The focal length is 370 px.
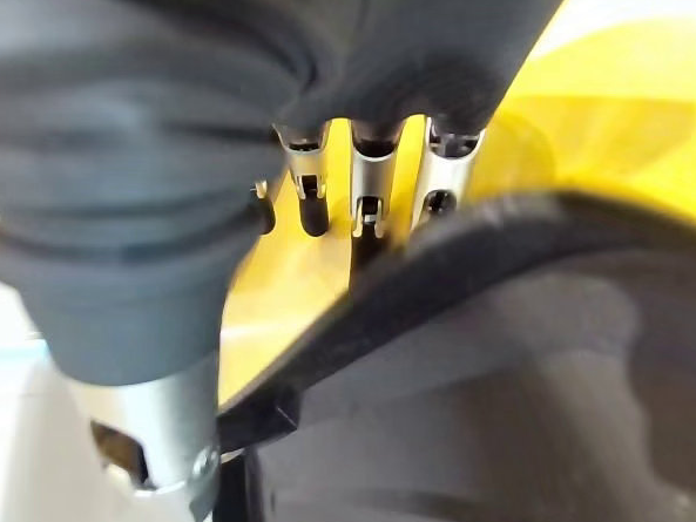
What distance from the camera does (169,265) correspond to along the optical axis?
6.1cm

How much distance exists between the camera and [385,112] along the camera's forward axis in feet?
0.301

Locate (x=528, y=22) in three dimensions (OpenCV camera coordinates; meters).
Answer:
(0.036, -0.047, 0.078)

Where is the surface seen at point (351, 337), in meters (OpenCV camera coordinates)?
(0.001, 0.031, 0.146)

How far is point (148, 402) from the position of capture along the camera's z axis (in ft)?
0.242

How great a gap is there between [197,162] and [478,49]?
0.061 meters

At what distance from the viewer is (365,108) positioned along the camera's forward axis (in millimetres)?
87

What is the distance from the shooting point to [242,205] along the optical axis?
0.223ft

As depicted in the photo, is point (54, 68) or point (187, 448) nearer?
point (54, 68)

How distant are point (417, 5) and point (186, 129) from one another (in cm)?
4.5

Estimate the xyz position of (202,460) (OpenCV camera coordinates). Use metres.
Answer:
(-0.038, 0.051, 0.091)

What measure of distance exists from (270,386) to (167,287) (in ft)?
0.325

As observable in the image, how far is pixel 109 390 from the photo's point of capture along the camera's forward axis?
0.070 metres

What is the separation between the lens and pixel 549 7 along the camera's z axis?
0.254 ft

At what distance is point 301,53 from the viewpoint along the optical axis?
63mm

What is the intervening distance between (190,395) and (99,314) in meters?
0.029

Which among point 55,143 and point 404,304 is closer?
point 55,143

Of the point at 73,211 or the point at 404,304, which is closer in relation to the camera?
the point at 73,211

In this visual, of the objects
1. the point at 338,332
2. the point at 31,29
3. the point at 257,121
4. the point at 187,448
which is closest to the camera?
the point at 31,29

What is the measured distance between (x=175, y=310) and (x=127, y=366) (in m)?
0.016

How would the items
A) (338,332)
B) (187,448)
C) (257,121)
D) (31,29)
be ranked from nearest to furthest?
1. (31,29)
2. (257,121)
3. (187,448)
4. (338,332)

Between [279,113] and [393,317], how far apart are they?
10.2 centimetres

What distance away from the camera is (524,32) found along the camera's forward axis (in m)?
0.079
